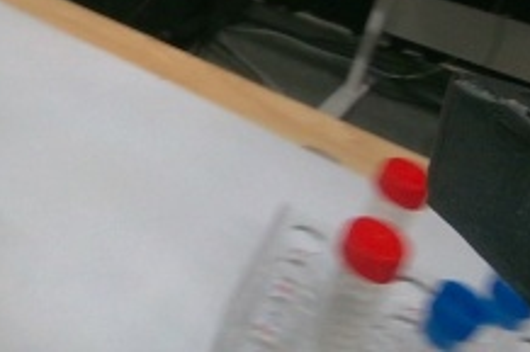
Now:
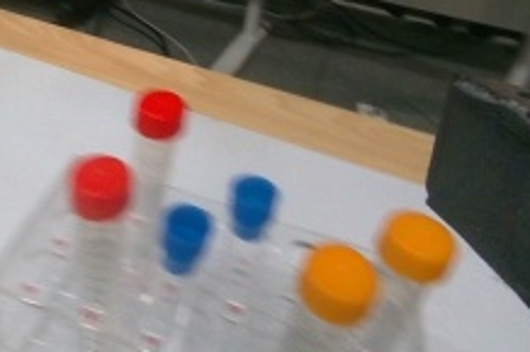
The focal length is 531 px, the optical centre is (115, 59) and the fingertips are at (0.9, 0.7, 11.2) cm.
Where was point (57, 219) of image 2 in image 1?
[275, 263]
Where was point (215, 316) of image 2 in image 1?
out of view
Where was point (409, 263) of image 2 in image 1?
out of view
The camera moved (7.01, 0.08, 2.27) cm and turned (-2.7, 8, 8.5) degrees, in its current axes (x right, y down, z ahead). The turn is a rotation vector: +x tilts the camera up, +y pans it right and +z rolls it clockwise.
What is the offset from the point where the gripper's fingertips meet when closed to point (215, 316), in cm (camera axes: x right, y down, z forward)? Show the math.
In image 1: out of view, so can't triangulate
Depth by eye ≈ 19.1 cm
Right of the camera = (x - centre x) * depth / focal length = (215 - 115) * 19.1 / 531 = 3.6 cm
Down from the camera = (y - centre y) * depth / focal length = (316 - 59) * 19.1 / 531 = 9.2 cm
From the fingertips = (right, down, depth) - fingertips = (3.6, 9.2, 19.1) - (0.9, 0.7, 11.2) = (2.7, 8.5, 7.9) cm
Would the fingertips close on that exact spot? no
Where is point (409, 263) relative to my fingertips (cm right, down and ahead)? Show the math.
In image 1: out of view, so can't triangulate
Depth by eye ≈ 15.9 cm
Right of the camera = (x - centre x) * depth / focal length = (409 - 115) * 15.9 / 531 = 8.8 cm
Down from the camera = (y - centre y) * depth / focal length = (263 - 59) * 15.9 / 531 = 6.1 cm
From the fingertips = (right, down, depth) - fingertips = (8.8, 6.1, 15.9) - (0.9, 0.7, 11.2) = (7.9, 5.4, 4.7) cm
Would the fingertips close on that exact spot? no
